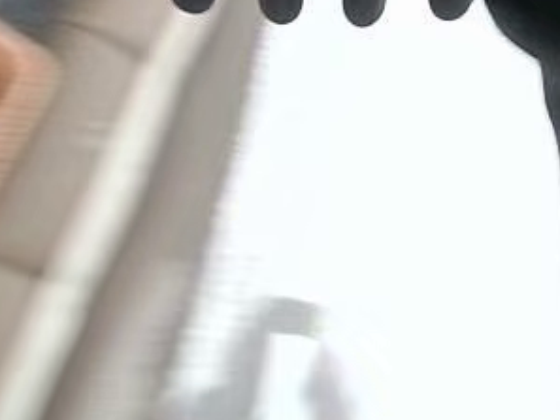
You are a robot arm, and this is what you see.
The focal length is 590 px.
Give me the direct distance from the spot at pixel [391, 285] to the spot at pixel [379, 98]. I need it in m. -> approx. 0.165 m
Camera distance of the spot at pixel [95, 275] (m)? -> approx. 0.453 m
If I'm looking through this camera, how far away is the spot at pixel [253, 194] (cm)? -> approx. 42.1 cm
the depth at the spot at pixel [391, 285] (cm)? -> approx. 43.4 cm
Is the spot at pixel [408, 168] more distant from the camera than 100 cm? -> no
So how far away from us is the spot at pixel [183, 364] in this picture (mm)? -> approx. 370 mm
